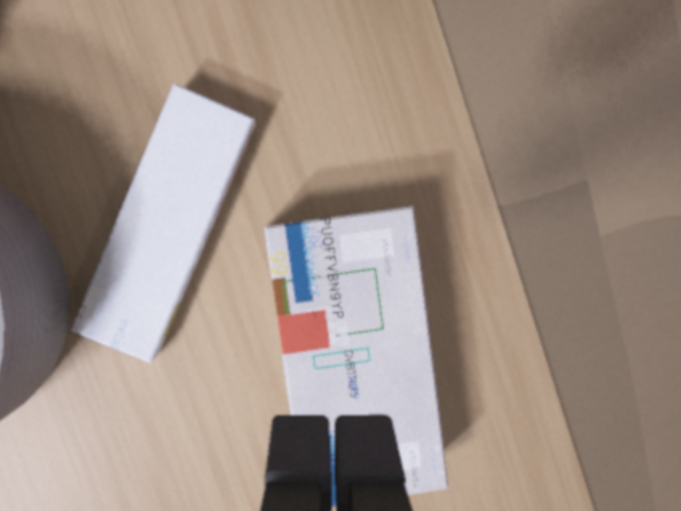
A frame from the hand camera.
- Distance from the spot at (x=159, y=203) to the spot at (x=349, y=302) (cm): 6.9
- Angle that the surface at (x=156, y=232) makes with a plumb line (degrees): 90
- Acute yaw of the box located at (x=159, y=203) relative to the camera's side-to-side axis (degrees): 67
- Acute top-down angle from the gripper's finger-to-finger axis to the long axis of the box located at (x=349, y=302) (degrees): 82
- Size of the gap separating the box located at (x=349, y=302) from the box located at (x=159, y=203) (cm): 1.7
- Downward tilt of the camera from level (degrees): 83
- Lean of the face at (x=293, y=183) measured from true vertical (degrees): 90
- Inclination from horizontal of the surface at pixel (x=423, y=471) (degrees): 0
